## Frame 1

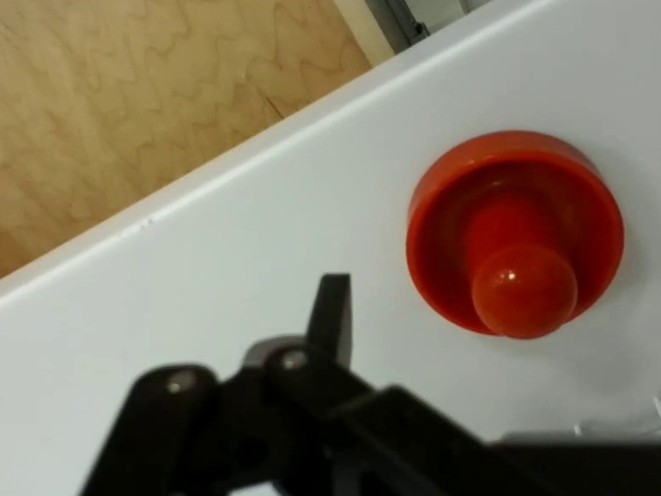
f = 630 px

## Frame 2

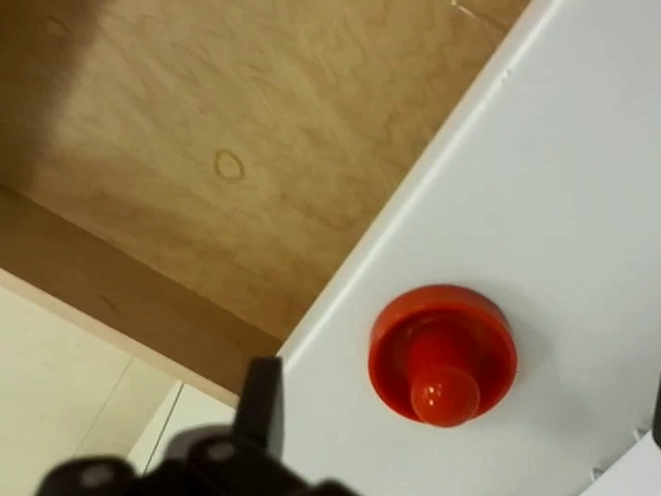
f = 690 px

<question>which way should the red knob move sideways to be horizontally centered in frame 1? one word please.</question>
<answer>left</answer>
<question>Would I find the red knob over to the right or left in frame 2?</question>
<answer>right</answer>
